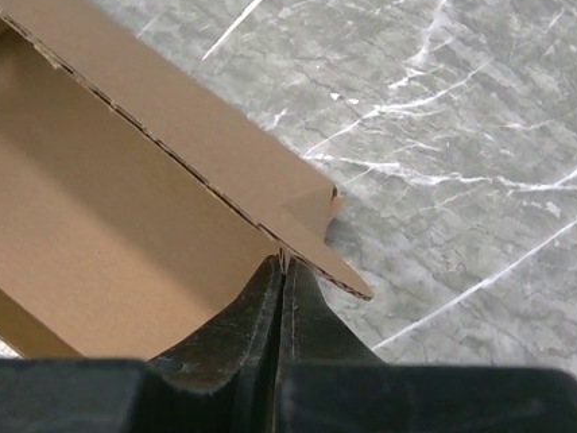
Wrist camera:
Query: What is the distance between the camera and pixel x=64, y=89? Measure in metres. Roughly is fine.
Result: 0.27
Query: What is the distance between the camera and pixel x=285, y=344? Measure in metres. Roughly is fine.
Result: 0.09
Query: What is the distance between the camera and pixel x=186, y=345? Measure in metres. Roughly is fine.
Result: 0.09
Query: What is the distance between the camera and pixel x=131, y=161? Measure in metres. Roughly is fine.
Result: 0.27
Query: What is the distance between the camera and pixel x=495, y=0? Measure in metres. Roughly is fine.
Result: 0.30
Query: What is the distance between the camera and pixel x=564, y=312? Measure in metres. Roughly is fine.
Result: 0.27
